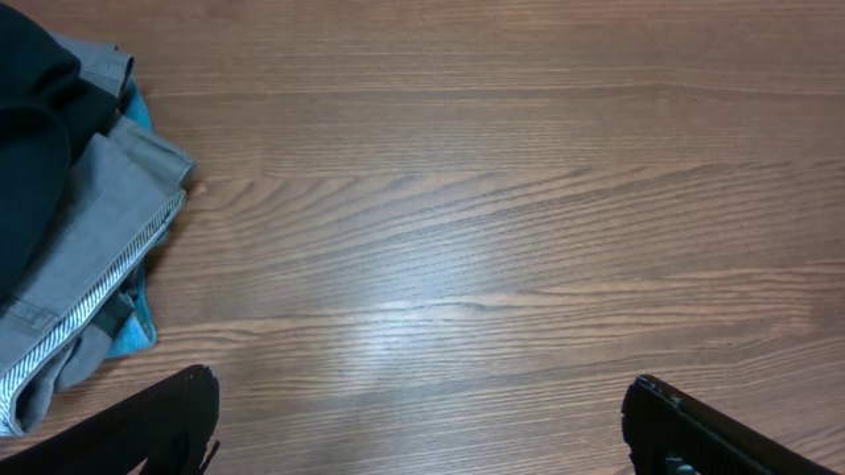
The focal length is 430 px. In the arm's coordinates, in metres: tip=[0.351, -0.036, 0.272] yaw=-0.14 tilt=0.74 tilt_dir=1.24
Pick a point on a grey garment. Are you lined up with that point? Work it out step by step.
Grey garment: at (93, 251)
Where the gripper would land if it went straight down: (361, 365)
Offset right in the image: about -0.178 m
Offset up in the image: about 0.069 m
Image right, in the arm's axes = (cos(yaw), sin(yaw)) = (cos(-0.14), sin(-0.14)) = (0.990, -0.140)
Image up, in the arm's axes = (-sin(yaw), cos(yaw)) = (0.140, 0.990)
Move = offset right * image right + offset up * image up = -0.178 * (0.990, -0.140) + 0.069 * (0.140, 0.990) = (-0.167, 0.093) m
Target = tip + move = (0.351, -0.036) + (-0.167, 0.093) = (0.184, 0.057) m
Length of the move = sqrt((-0.167)^2 + 0.093^2) = 0.191 m
Lined up (within 0.02 m)? 0.191 >= 0.02, so no
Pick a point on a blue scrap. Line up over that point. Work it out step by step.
Blue scrap: at (132, 335)
Where the gripper would land if it went straight down: (361, 365)
Offset right in the image: about -0.166 m
Offset up in the image: about 0.018 m
Image right, in the arm's axes = (cos(yaw), sin(yaw)) = (cos(-0.14), sin(-0.14)) = (0.990, -0.140)
Image up, in the arm's axes = (-sin(yaw), cos(yaw)) = (0.140, 0.990)
Move = offset right * image right + offset up * image up = -0.166 * (0.990, -0.140) + 0.018 * (0.140, 0.990) = (-0.162, 0.041) m
Target = tip + move = (0.351, -0.036) + (-0.162, 0.041) = (0.189, 0.005) m
Length of the move = sqrt((-0.162)^2 + 0.041^2) = 0.167 m
Lined up before moving (within 0.02 m)? 0.167 >= 0.02, so no
